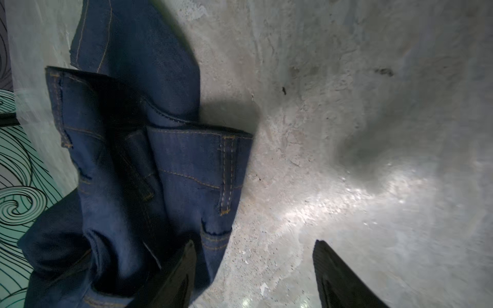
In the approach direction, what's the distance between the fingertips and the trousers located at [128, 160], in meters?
About 0.080 m.
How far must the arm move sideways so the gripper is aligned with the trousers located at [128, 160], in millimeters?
Around 115 mm left.
